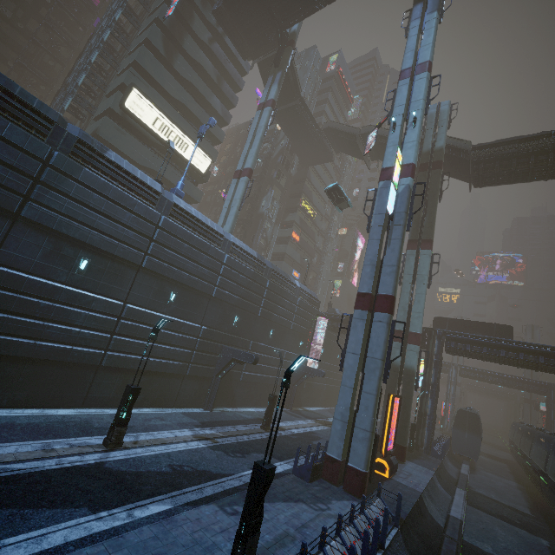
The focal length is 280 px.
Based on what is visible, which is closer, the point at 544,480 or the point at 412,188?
the point at 412,188

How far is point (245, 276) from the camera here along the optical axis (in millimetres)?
24516

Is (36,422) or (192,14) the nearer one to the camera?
(36,422)

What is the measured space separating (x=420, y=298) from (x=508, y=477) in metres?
26.1

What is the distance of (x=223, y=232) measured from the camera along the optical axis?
23.0 meters

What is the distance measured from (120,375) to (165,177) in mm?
21788

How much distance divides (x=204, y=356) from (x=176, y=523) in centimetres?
1327

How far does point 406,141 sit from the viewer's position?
18.8 meters

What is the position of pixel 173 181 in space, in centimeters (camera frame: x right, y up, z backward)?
(-1160, 1073, -3106)

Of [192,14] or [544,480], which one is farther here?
[192,14]

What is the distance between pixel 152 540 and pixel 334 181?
62114mm

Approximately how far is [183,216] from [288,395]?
2210 cm

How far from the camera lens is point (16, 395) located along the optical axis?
42.2 feet

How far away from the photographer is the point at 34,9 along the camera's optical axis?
41.3 meters

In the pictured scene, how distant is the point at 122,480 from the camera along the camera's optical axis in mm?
9641

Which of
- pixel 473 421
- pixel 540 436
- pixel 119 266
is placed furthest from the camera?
pixel 473 421

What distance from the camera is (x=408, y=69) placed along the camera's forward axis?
20922 millimetres

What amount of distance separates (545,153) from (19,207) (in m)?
39.7

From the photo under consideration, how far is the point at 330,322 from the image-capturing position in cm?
3669

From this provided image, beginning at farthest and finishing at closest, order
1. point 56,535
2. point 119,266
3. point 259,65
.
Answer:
1. point 259,65
2. point 119,266
3. point 56,535

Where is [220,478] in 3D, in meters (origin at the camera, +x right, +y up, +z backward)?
(-2.38, -8.43, -11.65)

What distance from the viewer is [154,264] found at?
695 inches

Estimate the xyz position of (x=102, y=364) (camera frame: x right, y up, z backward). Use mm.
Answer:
(-9829, -4902, -15609)
